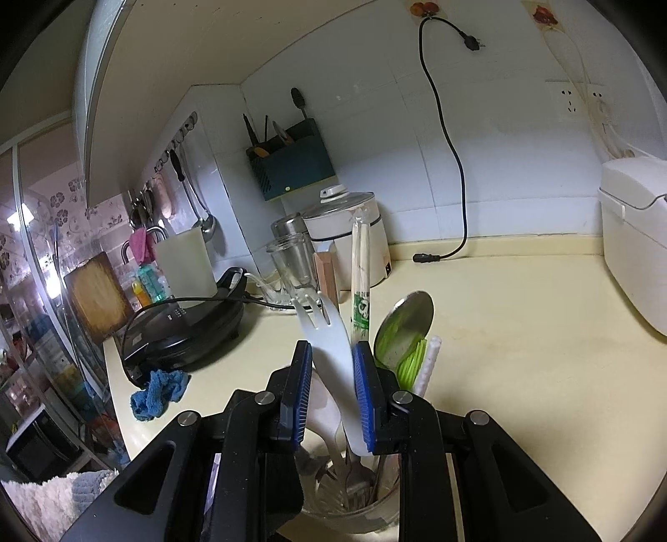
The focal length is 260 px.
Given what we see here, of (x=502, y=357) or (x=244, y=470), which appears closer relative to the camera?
(x=244, y=470)

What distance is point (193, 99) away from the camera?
20.40 inches

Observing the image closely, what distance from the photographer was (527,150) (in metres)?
0.341

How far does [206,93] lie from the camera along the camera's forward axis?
53.3cm

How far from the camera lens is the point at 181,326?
44.3 cm

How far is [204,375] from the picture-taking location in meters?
0.431

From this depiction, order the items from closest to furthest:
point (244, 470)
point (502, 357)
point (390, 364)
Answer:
point (244, 470)
point (390, 364)
point (502, 357)

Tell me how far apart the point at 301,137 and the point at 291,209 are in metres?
0.232

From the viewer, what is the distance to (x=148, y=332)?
0.467m

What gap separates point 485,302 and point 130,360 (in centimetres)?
66.2

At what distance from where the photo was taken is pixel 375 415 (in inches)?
2.77

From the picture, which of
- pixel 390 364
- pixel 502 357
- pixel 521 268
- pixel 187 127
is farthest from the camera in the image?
pixel 187 127

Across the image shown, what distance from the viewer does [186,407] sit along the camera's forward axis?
0.354 m

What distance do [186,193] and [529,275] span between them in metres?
0.952

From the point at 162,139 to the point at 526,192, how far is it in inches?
43.62

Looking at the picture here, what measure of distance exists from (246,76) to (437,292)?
2.678 feet

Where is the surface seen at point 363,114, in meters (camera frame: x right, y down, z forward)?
(0.078, -0.392, 0.498)

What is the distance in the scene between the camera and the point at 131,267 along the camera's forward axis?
1126 mm

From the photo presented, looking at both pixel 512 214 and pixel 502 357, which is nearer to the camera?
pixel 502 357

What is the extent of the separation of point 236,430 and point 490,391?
26.9cm

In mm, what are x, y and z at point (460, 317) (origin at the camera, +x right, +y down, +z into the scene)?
(200, 52, 357)

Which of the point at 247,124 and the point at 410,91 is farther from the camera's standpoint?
the point at 247,124

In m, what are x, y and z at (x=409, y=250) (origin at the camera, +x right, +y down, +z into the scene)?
(0.195, -0.082, 0.600)
